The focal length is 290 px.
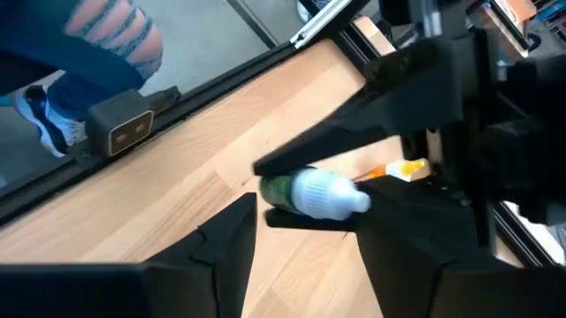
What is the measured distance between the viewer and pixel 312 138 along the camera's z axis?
10.8 cm

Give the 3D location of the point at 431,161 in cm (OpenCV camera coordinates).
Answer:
(7.1, 0.2, 13.5)

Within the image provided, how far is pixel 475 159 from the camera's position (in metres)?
0.112

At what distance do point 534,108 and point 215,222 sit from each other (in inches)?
4.37

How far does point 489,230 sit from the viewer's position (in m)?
0.115

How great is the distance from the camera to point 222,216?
0.269 ft

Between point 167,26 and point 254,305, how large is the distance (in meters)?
1.476

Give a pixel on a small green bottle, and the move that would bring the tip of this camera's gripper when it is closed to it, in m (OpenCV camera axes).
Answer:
[279, 187], offset (-0.011, -0.007, 0.000)

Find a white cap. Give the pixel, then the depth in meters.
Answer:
(334, 196), 0.093 meters

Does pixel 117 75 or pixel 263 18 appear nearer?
pixel 117 75

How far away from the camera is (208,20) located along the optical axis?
155.9cm

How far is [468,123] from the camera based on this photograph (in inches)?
4.39

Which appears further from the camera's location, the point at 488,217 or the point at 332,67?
the point at 332,67

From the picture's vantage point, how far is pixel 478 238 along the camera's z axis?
11.9 centimetres

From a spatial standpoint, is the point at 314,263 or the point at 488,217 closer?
the point at 488,217

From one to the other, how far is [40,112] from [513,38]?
191.6cm

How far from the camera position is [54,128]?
80.9cm

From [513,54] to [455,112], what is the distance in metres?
1.687

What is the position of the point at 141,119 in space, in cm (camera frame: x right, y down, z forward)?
(-11.9, -3.2, 24.5)
